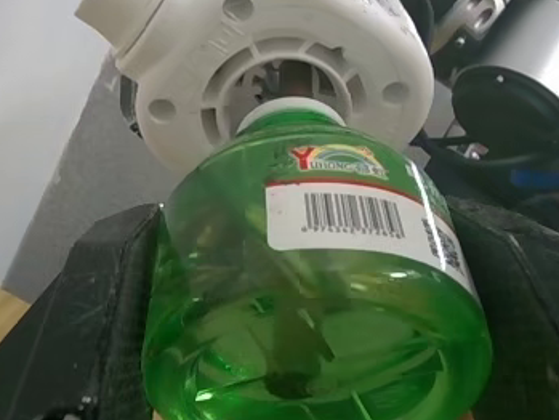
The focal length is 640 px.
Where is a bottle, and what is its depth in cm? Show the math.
Position in the image: (317, 337)
Opposite edges: (156, 263), (480, 305)
Span in the image = sqrt((480 - 156)^2 + (305 - 263)^2) = 327 px
Actual span: about 4.0 cm
Distance from the camera = focal length * actual span / span in the image = 640 * 4.0 / 327 = 7.8 cm
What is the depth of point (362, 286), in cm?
6.9
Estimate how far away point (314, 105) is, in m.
0.110
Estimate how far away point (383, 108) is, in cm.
13.0
